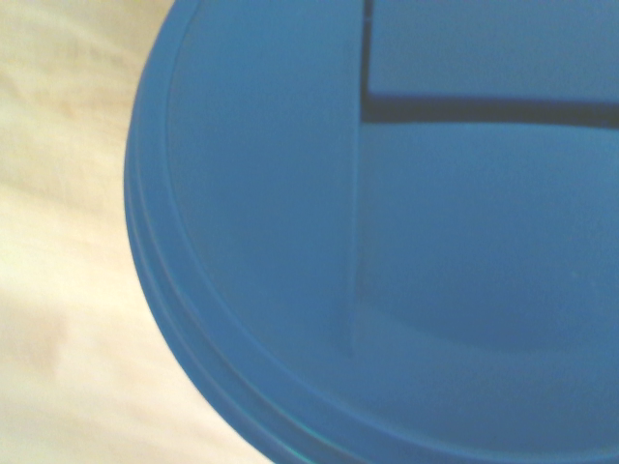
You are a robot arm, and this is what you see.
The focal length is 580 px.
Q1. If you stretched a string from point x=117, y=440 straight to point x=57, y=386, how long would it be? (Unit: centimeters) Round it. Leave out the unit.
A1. 5

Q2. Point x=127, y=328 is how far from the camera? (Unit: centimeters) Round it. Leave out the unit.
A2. 38

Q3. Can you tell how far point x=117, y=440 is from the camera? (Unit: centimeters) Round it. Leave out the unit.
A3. 38

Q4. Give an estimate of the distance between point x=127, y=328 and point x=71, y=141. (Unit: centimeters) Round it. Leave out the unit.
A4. 12

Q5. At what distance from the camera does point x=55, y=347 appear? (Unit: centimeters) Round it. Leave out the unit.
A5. 38

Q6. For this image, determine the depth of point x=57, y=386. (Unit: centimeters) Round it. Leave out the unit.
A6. 38

